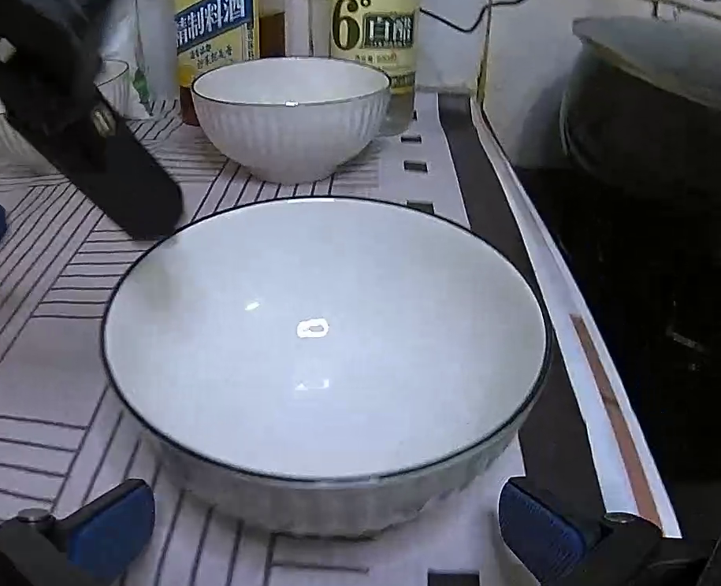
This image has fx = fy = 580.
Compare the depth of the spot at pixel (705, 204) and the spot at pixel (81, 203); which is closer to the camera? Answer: spot at pixel (705, 204)
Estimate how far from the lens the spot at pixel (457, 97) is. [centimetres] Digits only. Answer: 45.6
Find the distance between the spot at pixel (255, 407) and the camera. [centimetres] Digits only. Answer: 16.2
